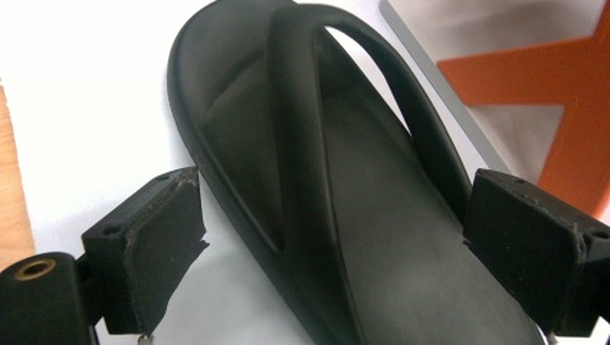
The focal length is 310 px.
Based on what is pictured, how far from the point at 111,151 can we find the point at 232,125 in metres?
0.068

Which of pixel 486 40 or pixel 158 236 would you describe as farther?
pixel 486 40

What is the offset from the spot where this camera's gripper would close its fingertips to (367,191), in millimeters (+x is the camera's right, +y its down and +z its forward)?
(25, 4, 61)

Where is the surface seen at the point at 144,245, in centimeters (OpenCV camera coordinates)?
(-3.5, 1.6, 6.8)

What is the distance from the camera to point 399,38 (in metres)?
0.241

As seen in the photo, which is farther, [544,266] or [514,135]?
[514,135]

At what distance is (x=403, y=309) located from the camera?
0.152 m

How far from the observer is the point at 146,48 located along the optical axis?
20.1cm

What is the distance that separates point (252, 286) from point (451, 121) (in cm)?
17.0

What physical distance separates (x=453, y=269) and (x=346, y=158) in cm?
8.2

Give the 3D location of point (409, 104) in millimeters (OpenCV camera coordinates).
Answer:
(62, -40, 182)

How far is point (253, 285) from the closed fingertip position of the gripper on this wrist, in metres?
0.075

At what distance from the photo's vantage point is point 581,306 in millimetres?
66

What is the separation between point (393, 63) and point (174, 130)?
0.432 ft

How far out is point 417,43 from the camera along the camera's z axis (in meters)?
0.228

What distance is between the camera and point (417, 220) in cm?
17.2

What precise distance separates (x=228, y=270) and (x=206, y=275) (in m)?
0.011

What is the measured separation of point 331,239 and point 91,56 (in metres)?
0.188

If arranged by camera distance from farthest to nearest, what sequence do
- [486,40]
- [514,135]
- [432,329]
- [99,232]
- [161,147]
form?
[486,40]
[514,135]
[161,147]
[432,329]
[99,232]

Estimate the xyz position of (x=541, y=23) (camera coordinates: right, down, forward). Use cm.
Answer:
(20.2, -12.6, 26.2)

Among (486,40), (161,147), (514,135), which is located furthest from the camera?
(486,40)

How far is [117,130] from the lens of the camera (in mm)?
176

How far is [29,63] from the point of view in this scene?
183 millimetres

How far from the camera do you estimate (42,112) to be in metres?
0.173

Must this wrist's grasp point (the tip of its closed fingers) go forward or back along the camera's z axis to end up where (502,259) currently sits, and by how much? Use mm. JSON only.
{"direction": "back", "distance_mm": 29}

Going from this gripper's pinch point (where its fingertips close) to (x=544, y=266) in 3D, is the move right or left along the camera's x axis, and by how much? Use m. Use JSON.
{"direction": "right", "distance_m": 0.045}

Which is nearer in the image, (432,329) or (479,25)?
(432,329)
